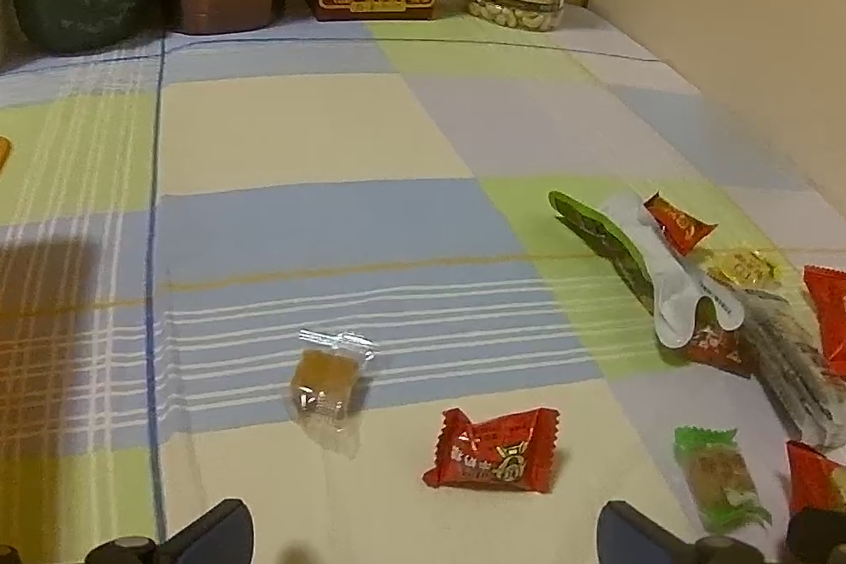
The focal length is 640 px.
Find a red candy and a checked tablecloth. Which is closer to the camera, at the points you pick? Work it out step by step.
Red candy: pixel (497, 451), depth ≈ 20.0 cm
Checked tablecloth: pixel (409, 156), depth ≈ 35.1 cm
Depths: 20.0 < 35.1
Closer to the camera: red candy
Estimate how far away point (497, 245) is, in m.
0.303
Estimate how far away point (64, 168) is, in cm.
31.0
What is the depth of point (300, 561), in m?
0.184
